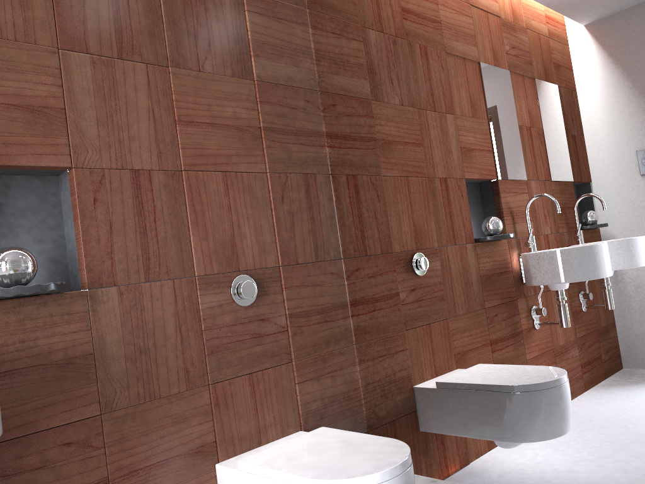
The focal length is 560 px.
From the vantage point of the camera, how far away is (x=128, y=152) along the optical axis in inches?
61.4

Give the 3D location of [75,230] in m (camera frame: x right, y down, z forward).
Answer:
(-0.65, -0.03, 1.46)

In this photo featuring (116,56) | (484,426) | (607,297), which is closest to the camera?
(607,297)

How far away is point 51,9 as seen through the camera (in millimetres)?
1469

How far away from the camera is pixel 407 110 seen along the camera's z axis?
71.1 inches

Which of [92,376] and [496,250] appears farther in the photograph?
[496,250]

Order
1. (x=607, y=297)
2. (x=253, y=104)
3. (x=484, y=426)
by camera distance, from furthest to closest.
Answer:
(x=253, y=104) > (x=484, y=426) > (x=607, y=297)

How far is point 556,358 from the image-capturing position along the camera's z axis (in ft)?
4.92

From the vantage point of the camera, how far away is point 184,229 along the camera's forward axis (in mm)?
1645

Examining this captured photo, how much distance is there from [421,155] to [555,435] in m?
0.90

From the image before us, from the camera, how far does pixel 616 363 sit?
1392 millimetres

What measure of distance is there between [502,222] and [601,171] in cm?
30

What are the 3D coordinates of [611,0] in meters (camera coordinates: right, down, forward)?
(0.70, -0.58, 1.35)

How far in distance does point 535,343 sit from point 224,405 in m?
0.91

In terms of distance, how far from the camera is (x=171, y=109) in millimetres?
1669

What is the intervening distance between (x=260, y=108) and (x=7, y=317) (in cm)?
101

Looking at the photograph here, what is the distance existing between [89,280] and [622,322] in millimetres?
1343

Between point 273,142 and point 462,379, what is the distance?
0.99 meters

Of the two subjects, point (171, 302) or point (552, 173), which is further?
point (171, 302)

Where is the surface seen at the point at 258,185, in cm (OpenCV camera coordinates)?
(-21, -19, 185)

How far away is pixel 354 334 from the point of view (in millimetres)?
2041

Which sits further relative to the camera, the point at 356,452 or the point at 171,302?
the point at 171,302

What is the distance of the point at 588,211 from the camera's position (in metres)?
1.42
